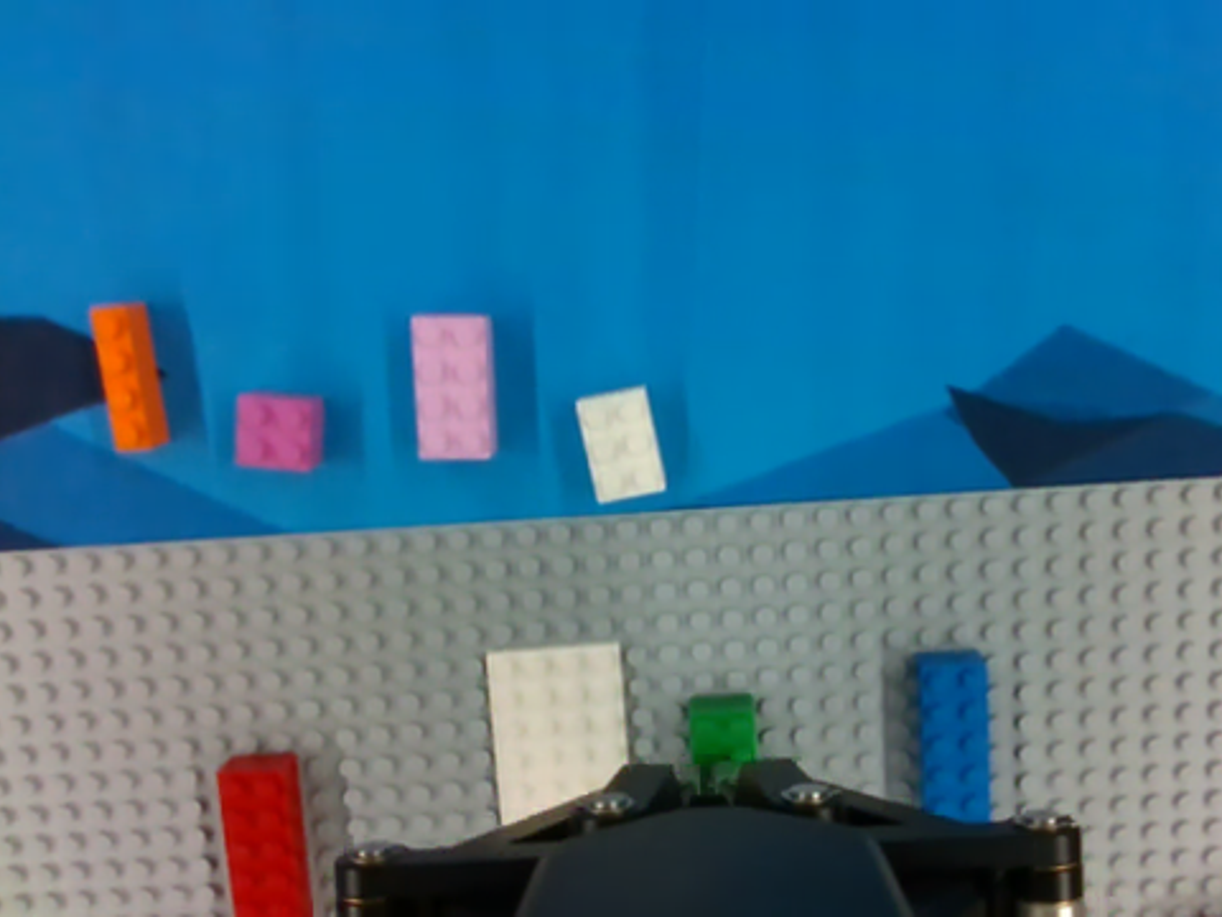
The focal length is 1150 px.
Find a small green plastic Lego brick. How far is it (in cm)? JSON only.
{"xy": [719, 711], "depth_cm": 27.5}
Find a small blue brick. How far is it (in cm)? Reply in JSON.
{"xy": [950, 673], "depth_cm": 27.4}
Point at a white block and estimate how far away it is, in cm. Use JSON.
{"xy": [553, 686], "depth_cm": 28.1}
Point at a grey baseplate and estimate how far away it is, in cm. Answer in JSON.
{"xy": [1195, 612], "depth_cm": 28.3}
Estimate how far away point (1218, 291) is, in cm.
26.8
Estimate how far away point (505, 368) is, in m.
0.268
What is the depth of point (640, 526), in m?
0.276
